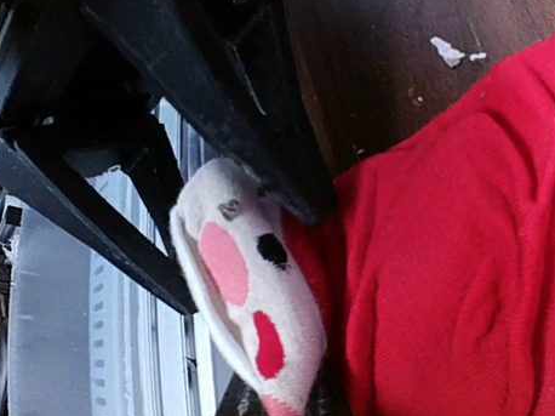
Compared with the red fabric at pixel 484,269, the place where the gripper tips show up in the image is lower.
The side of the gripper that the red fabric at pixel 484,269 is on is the right.
